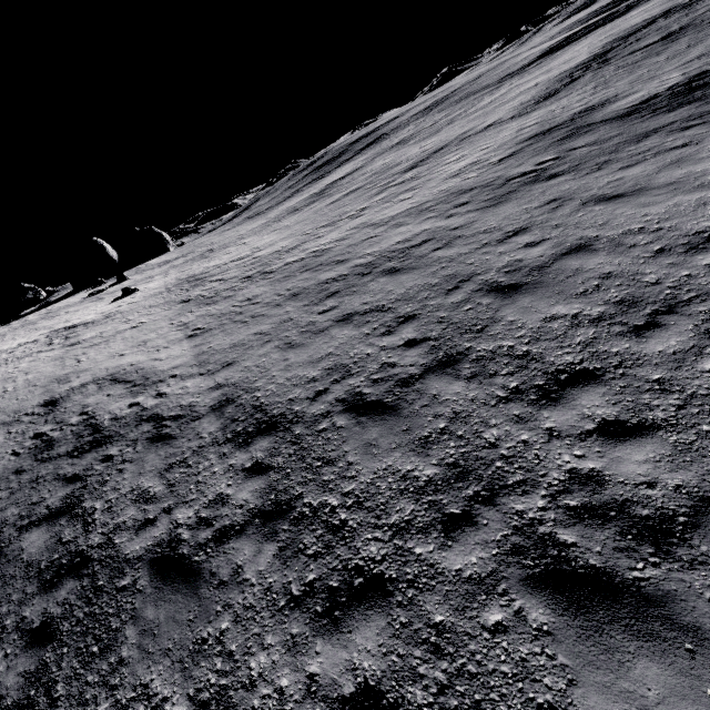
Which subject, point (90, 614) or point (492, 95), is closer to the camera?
point (90, 614)

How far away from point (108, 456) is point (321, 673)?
8.23 m

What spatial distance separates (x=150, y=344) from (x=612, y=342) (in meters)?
16.3

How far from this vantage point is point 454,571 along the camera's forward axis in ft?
13.2

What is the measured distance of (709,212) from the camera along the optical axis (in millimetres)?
6793

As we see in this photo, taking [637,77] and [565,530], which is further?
[637,77]

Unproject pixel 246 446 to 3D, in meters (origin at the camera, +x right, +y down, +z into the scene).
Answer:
(-2.28, 1.93, 7.49)

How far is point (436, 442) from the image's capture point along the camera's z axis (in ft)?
18.1

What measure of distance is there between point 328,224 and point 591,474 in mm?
21322

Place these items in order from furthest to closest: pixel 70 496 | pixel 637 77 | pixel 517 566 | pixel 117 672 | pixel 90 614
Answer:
pixel 637 77 > pixel 70 496 > pixel 90 614 > pixel 117 672 > pixel 517 566

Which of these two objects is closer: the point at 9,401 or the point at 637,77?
the point at 9,401

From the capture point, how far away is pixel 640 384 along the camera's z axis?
4.75 meters

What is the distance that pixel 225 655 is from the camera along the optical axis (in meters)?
4.43

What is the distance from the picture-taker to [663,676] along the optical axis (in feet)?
9.24

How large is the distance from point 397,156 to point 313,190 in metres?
20.4

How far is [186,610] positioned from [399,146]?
46.3 meters

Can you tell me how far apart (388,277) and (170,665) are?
385 inches

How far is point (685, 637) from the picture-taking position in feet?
9.57

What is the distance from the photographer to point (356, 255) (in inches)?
564

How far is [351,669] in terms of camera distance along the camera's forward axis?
377cm

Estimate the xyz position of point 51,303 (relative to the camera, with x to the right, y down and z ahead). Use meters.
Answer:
(-46.39, -7.89, 54.28)

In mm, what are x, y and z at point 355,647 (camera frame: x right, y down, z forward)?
(6, 3217, 3906)

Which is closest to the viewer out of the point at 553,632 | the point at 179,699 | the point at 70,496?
the point at 553,632
